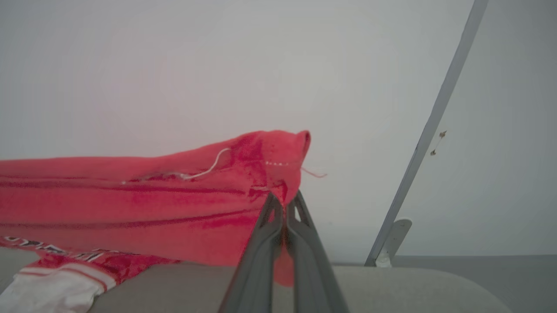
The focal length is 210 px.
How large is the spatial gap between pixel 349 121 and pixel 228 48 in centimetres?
19.2

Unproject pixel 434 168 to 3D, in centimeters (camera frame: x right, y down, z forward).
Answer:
(27.9, 2.2, 37.1)

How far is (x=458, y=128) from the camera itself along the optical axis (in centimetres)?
33.1

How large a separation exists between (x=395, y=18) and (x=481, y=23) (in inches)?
4.68

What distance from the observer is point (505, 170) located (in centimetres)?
38.4

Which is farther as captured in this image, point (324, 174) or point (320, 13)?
point (324, 174)

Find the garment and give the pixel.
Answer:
[130, 204]

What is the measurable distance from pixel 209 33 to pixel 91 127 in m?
0.221

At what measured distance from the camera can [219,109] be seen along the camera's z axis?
29.6 cm

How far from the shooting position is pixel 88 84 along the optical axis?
26.9 centimetres

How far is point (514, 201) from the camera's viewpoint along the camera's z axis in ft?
1.418

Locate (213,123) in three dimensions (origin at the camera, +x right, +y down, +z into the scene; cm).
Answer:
(-9.1, -4.6, 30.6)

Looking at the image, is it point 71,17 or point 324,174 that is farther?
point 324,174

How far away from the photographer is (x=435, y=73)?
28.3 cm

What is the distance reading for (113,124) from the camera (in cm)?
30.0

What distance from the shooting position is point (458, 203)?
0.427 metres

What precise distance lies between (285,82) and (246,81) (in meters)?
0.051
